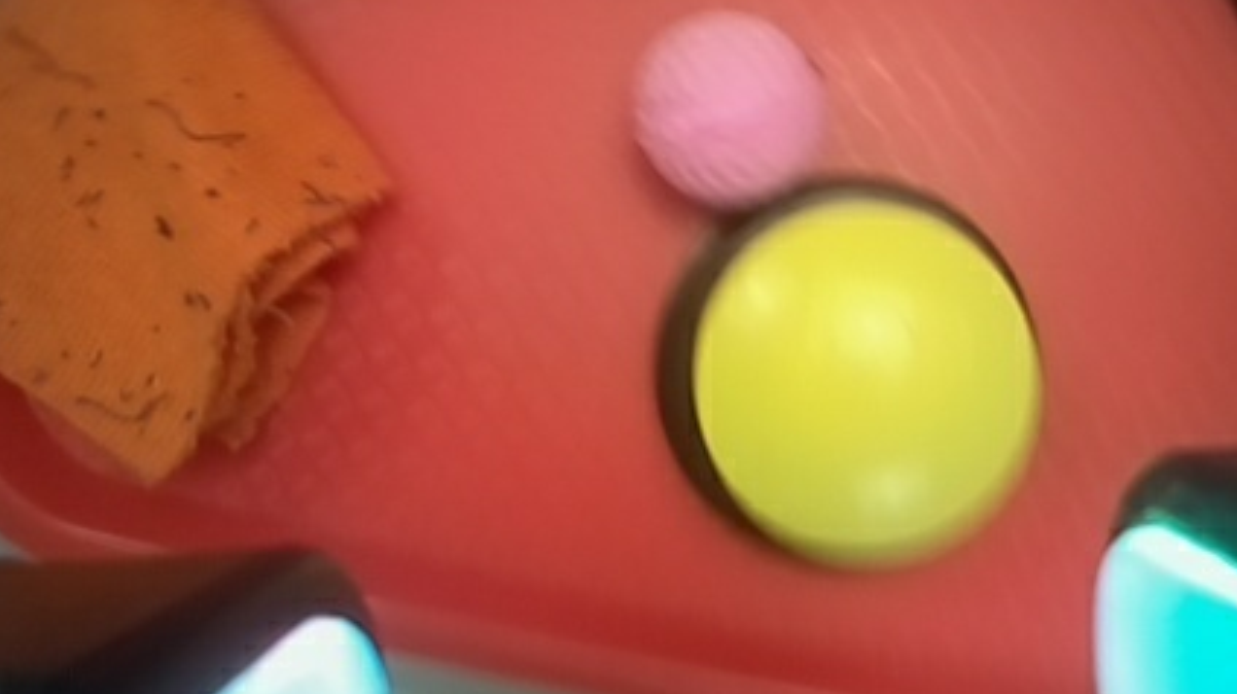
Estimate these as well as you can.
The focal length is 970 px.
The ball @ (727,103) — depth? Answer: Approx. 21.4 centimetres
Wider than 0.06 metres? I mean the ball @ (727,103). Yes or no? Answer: No
